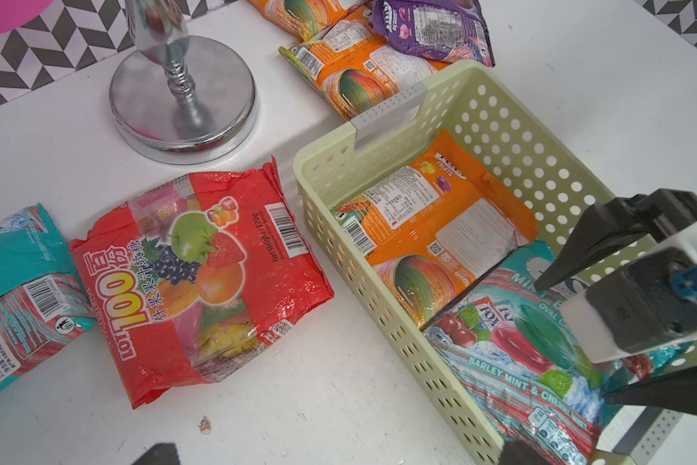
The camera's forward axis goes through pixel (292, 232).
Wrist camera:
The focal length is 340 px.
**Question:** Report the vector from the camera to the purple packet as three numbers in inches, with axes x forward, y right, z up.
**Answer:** 15.7, 5.1, 10.2

